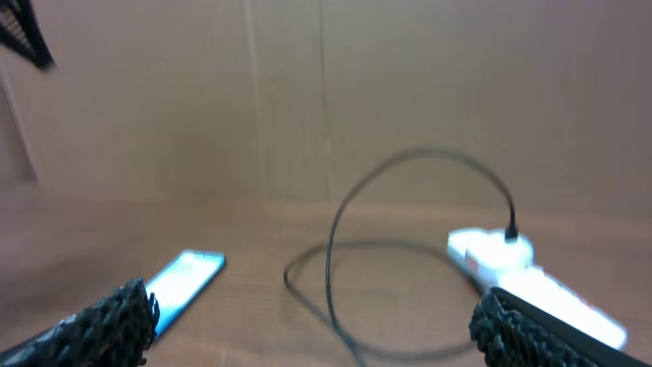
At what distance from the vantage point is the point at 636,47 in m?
0.464

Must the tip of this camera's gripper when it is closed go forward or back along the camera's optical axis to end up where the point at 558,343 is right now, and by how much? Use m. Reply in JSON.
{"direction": "back", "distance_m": 0.029}

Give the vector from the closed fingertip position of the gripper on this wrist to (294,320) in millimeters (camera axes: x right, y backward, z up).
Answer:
(-31, -271, -119)

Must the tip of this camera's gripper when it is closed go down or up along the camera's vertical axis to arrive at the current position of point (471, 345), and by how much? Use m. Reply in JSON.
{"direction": "down", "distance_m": 0.125}

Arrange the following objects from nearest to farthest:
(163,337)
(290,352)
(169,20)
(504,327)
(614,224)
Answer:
(504,327) → (290,352) → (163,337) → (614,224) → (169,20)

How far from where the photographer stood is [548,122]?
1.718 feet

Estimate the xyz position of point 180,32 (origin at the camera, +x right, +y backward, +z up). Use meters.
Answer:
(-0.277, -0.639, 0.292)

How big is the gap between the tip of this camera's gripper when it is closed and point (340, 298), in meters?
0.319

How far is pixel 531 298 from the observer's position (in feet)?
1.110

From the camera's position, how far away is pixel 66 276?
46.9 cm

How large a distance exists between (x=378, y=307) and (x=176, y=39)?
0.613 m

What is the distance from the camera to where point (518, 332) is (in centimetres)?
7.8

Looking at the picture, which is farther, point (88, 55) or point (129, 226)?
point (88, 55)

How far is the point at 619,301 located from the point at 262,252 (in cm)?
44.4

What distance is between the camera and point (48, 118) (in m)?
0.805

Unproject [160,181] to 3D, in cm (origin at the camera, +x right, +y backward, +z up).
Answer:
(-38.2, -77.5, 0.0)

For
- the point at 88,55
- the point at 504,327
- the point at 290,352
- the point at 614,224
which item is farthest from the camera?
the point at 88,55

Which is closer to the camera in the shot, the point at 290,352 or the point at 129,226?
the point at 290,352

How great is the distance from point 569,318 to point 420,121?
360 mm

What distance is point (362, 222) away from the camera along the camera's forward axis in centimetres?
57.0

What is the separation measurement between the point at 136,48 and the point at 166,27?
0.090 meters

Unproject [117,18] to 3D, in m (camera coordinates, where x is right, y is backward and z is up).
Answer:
(-0.417, -0.665, 0.332)

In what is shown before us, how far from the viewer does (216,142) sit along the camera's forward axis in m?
0.700

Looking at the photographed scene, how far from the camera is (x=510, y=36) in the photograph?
49.9 cm

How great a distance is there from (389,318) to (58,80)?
0.880 m

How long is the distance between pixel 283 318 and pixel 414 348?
0.142 m

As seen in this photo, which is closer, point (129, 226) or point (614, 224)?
point (614, 224)
